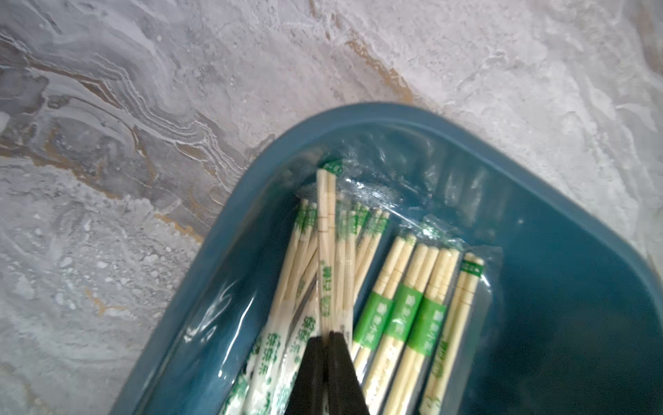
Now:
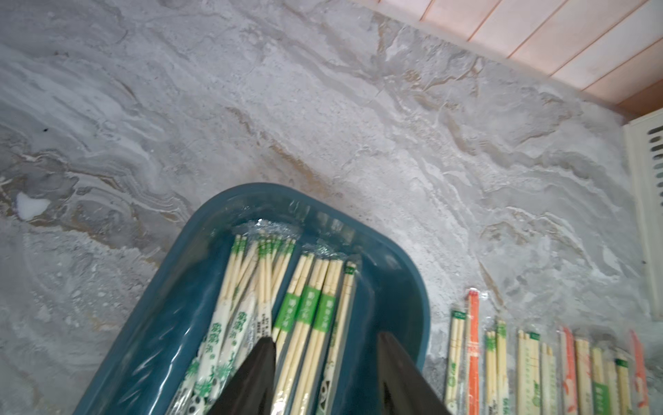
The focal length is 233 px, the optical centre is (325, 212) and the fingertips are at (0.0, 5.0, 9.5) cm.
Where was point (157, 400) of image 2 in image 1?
out of view
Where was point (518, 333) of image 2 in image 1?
out of view
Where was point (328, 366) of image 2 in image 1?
[429, 403]
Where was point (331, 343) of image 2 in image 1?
[435, 371]
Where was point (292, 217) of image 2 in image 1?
[387, 174]
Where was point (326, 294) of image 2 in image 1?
[432, 300]
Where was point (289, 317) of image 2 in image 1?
[376, 330]
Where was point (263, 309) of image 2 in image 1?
[342, 318]
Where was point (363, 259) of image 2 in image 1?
[504, 254]
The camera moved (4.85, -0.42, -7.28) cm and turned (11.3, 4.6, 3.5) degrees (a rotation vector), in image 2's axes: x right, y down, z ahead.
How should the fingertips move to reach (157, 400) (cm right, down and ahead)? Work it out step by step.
Match in image 1: out of view, so can't triangulate
Estimated depth ≈ 15.9 cm
Right of the camera ≈ -11.6 cm
Down from the camera ≈ 12.1 cm
Offset = (right, down, depth) - fingertips = (-11.6, 12.1, 15.9) - (0.0, 5.0, 9.5) = (-11.6, 7.1, 6.4) cm
Between the fingers? no
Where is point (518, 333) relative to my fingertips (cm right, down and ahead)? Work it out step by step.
Match in image 1: out of view, so can't triangulate
Estimated depth ≈ 23.2 cm
Right of the camera ≈ 19.3 cm
Down from the camera ≈ 11.3 cm
Offset = (right, down, depth) - fingertips = (19.3, 11.3, 23.2) - (0.0, 5.0, 9.5) = (19.3, 6.3, 13.7) cm
Between the fingers? no
